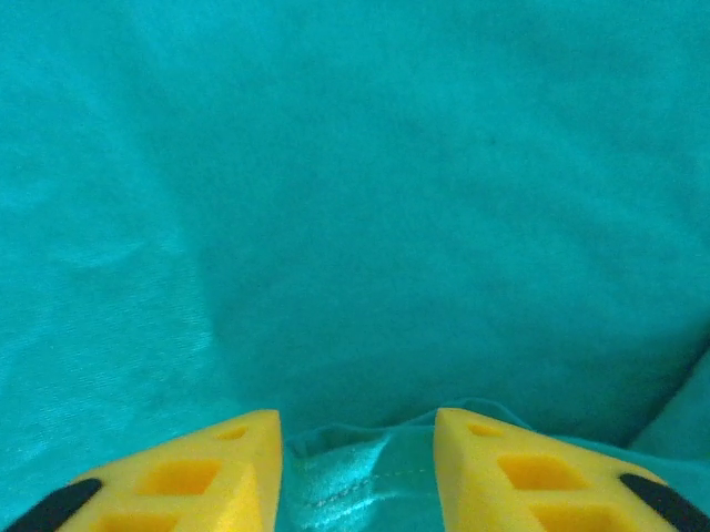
| nearer the camera, point [517, 501] or point [133, 150] | Point [517, 501] |
| point [648, 32] → point [457, 152] length | 51 mm |
| viewer distance to point [457, 152] | 99 mm |
| point [559, 223] depth (from camera) | 105 mm |
| point [130, 137] distance to camera | 89 mm |
| point [648, 32] distance from lens | 98 mm |
| point [388, 173] depth value | 98 mm |
